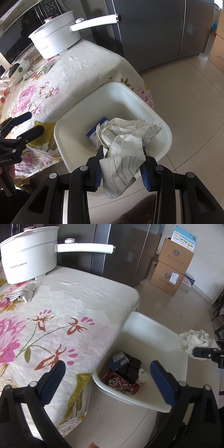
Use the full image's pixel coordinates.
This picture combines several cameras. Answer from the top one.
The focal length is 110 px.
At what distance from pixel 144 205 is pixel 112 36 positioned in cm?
76.4

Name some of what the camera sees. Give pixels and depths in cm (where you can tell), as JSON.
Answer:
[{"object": "grey fridge", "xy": [155, 31]}, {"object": "carton", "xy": [95, 132]}, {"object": "bowl", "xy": [19, 69]}, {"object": "bin", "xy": [66, 131], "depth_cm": 27.9}]

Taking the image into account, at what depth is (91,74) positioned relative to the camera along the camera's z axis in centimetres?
23.7

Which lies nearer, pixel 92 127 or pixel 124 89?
pixel 124 89

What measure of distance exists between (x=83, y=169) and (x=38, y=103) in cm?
26.2

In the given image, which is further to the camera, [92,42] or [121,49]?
[92,42]

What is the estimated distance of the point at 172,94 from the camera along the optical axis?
49.9cm

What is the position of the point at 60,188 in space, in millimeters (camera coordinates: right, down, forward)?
(-42, 58, 59)

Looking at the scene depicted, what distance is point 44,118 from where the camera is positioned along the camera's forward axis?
0.215 meters

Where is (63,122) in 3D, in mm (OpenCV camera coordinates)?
(-131, 26, 265)

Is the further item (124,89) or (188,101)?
(188,101)

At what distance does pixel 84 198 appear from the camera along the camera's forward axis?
4.5cm

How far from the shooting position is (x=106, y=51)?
11.11 inches

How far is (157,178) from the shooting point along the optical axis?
0.062m

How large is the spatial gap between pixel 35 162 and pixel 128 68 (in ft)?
1.443

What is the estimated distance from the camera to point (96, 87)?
249mm

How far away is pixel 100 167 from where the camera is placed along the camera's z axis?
3.20 inches

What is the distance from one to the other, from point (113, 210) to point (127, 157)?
1.493 ft
